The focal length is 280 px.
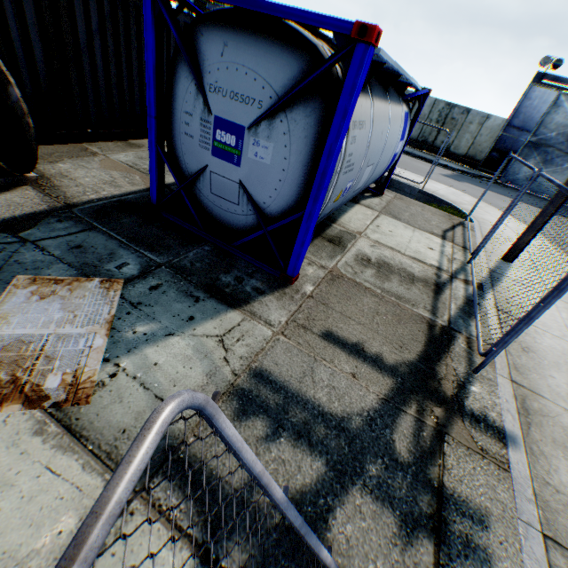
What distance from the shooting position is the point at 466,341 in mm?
4285

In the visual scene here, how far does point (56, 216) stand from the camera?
167 inches

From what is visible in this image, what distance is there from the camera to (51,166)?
5441 mm

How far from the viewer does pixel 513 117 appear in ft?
62.5

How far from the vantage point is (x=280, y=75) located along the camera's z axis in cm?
324

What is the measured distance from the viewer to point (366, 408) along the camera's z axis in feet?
9.68

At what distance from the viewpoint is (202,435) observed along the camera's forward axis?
237 cm

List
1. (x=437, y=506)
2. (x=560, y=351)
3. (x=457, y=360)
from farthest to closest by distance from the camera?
1. (x=560, y=351)
2. (x=457, y=360)
3. (x=437, y=506)

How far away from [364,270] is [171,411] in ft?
15.6

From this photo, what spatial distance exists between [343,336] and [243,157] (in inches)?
106

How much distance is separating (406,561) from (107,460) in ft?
7.51

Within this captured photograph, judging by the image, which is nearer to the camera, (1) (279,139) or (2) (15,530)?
(2) (15,530)

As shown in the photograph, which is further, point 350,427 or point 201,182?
point 201,182

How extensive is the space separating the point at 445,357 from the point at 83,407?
13.6 ft

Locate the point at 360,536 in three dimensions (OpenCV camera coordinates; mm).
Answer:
(566, 1861, 2094)

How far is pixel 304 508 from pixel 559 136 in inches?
1050

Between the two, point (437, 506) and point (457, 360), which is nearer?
point (437, 506)

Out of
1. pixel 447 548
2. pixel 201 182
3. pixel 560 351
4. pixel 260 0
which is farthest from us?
pixel 560 351

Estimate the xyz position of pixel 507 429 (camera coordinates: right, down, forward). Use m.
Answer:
(2.51, 1.63, 3.19)

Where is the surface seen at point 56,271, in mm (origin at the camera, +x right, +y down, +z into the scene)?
(-2724, -154, 3398)

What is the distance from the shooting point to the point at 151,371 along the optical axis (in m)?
2.70

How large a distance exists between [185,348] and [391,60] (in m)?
4.67

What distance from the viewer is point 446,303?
5027mm
